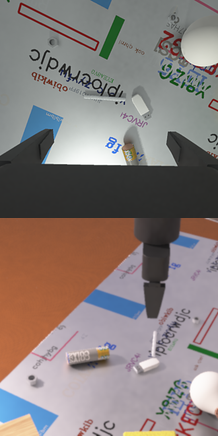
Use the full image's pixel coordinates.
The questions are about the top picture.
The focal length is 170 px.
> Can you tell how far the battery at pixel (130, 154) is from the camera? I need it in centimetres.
26.1 cm
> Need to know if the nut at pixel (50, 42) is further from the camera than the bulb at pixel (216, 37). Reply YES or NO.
YES
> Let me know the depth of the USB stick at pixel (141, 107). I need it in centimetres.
25.3 cm
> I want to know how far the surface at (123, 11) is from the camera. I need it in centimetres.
22.6 cm
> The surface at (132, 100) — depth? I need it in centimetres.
25.1 cm
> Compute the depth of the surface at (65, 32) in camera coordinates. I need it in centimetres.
23.6 cm
